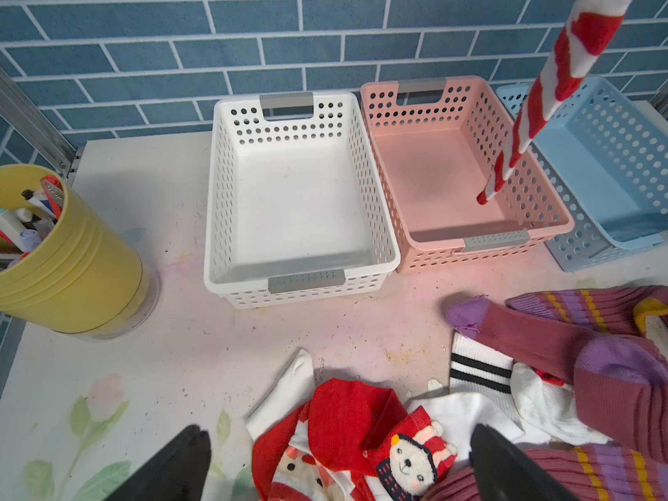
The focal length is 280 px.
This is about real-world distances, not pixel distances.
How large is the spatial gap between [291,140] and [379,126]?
158mm

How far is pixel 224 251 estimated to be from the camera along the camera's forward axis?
0.355 metres

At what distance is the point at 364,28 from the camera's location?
17.68 inches

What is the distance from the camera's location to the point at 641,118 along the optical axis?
43.3cm

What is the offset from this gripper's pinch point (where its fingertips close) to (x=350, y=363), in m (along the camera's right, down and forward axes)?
(0.018, 0.071, 0.236)

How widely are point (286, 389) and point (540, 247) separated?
1.334ft

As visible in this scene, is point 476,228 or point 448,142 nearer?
point 476,228

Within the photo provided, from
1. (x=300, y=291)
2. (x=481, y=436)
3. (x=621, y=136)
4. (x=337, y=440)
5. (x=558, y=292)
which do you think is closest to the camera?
(x=481, y=436)

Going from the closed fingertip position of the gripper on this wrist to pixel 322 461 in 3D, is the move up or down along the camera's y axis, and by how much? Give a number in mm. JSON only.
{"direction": "down", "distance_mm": 120}

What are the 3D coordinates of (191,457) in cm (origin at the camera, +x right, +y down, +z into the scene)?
(-4.0, 5.5, 7.7)

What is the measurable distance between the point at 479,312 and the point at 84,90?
65.4 cm

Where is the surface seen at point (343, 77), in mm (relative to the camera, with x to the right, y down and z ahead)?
(17, -276, 502)

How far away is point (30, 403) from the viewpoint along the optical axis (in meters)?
0.302

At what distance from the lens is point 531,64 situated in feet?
1.735

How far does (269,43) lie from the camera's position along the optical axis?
0.448 m

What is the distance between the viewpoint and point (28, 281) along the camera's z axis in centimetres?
22.8

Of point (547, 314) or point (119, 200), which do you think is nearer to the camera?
point (547, 314)

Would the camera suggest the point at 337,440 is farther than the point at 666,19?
No

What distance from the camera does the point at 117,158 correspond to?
0.487 meters

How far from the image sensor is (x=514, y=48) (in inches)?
19.81

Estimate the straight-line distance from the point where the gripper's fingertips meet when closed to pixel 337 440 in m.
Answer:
0.196

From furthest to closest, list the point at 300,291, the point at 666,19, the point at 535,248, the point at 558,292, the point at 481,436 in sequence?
1. the point at 666,19
2. the point at 535,248
3. the point at 558,292
4. the point at 300,291
5. the point at 481,436

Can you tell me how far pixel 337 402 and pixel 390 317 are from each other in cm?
12.2

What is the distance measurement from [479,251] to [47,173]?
440 mm

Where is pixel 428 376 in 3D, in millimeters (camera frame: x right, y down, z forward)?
(112, 141, 323)

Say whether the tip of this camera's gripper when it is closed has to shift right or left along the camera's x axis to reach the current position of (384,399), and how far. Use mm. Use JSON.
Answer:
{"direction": "right", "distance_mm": 53}

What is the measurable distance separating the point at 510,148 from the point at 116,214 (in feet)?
1.697
